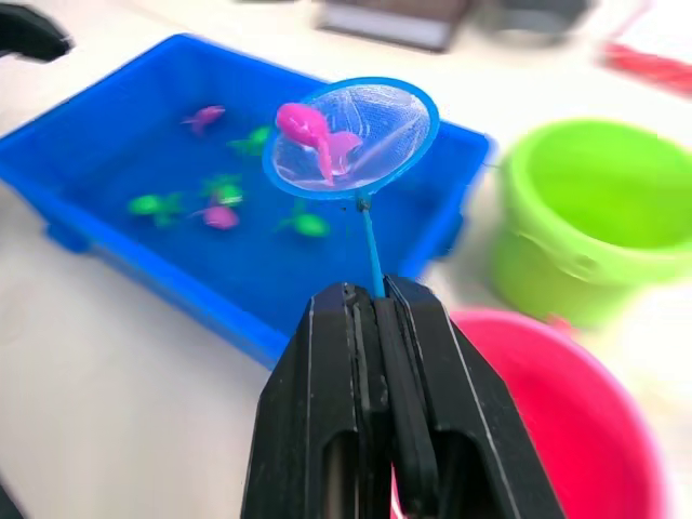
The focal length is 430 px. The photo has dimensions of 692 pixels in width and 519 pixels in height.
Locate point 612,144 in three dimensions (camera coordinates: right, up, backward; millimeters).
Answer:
(163, 68, -256)

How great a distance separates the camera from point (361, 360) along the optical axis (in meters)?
0.065

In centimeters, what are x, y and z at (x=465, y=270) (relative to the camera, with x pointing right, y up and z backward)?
(8.4, -1.1, -29.7)

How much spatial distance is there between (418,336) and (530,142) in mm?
218

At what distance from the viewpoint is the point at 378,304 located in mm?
77

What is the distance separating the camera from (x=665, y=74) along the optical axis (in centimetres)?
44.1

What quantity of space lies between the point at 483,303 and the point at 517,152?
3.92 inches

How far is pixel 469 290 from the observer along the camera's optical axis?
28.8cm

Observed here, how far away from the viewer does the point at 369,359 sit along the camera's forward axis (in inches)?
2.58

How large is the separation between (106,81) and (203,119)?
0.083 meters

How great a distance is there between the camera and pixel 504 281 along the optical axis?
275 millimetres

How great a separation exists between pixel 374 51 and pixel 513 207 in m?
0.338

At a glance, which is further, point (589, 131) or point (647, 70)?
point (647, 70)

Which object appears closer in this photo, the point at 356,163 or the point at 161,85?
the point at 356,163

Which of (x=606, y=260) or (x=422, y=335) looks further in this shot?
(x=606, y=260)

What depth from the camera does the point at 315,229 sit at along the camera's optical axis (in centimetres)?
29.3

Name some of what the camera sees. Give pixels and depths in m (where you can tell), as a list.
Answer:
- pink fish [308,131]: 0.191 m
- net [351,135]

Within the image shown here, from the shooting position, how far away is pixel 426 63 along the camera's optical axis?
0.471 m
